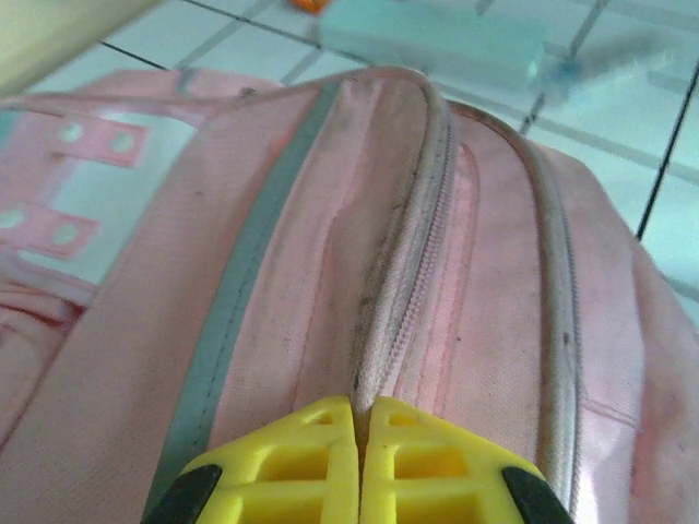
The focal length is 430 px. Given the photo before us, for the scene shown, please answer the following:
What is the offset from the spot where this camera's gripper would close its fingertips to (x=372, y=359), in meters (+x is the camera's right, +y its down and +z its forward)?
(0.004, -0.013, 0.001)

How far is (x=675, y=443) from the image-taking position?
0.391ft

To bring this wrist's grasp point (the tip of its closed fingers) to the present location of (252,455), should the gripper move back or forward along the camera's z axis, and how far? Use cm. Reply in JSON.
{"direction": "back", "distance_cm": 2.6}

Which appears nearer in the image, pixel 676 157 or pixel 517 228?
pixel 517 228

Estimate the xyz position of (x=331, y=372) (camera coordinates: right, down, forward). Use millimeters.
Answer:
(-4, 27, 108)

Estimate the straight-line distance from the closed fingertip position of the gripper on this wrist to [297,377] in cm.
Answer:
2.7

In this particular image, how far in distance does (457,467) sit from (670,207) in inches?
12.22

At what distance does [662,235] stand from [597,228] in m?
0.176

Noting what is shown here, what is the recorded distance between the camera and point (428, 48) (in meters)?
0.363

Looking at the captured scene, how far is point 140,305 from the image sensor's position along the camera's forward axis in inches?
6.53

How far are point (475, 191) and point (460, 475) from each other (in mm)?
100

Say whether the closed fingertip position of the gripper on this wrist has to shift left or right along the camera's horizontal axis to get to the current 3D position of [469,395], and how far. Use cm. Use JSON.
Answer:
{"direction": "right", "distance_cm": 2.9}

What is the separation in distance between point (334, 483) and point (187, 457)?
68mm

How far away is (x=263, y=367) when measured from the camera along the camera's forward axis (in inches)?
4.73

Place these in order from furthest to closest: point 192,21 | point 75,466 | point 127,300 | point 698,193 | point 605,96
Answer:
point 192,21
point 605,96
point 698,193
point 127,300
point 75,466

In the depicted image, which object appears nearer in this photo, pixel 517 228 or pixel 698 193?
pixel 517 228

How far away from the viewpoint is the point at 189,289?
0.161 meters

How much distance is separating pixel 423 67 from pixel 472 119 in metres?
0.245

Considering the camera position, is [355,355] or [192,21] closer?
[355,355]

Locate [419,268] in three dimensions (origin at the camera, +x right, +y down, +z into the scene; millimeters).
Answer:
(19, 1, 114)

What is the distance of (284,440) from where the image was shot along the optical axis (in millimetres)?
72

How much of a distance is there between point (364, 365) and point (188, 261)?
0.103 m

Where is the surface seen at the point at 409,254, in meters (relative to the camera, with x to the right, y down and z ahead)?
(0.016, -0.002, 0.113)

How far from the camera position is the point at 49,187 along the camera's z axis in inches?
8.99

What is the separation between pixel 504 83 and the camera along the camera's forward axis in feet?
1.175

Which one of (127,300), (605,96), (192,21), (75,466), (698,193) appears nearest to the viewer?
(75,466)

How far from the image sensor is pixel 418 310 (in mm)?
111
